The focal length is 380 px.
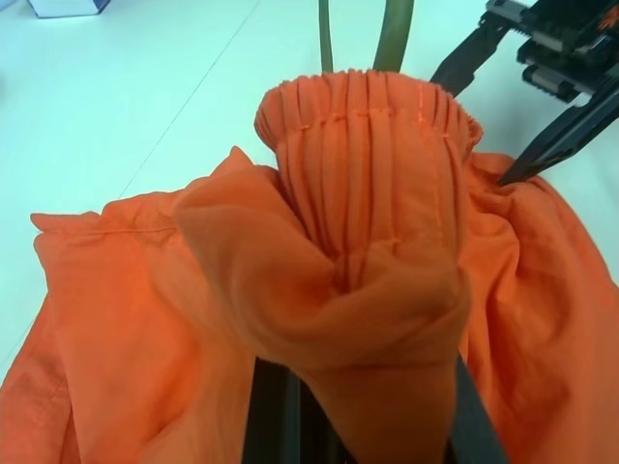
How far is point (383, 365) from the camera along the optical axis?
61mm

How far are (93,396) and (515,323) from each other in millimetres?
194

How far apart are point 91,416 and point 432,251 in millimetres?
178

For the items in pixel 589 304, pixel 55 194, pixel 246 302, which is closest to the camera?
pixel 246 302

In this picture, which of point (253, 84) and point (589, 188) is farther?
point (253, 84)

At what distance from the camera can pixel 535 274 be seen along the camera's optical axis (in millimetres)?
180

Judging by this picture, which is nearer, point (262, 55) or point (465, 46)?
point (465, 46)

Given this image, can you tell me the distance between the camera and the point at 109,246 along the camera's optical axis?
0.226 m

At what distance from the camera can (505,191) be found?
0.219 m

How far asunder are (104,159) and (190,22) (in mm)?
270

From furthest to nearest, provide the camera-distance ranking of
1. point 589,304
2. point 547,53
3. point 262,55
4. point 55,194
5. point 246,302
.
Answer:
point 262,55 > point 55,194 > point 547,53 > point 589,304 > point 246,302

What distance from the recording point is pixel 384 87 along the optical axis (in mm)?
64

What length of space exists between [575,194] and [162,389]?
28.8 centimetres

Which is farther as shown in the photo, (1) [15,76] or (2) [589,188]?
(1) [15,76]

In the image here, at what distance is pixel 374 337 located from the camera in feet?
0.198

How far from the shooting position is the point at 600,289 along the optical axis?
0.574 ft

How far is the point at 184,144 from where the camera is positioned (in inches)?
13.58

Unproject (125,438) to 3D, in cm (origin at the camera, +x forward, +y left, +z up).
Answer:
(16.6, 8.0, -8.9)

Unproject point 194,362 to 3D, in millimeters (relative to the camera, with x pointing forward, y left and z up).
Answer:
(183, 55, -61)

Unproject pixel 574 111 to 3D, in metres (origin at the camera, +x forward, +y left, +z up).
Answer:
(0.200, -0.140, 0.065)

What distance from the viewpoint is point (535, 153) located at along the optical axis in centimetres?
20.8

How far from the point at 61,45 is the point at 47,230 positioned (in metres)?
0.393
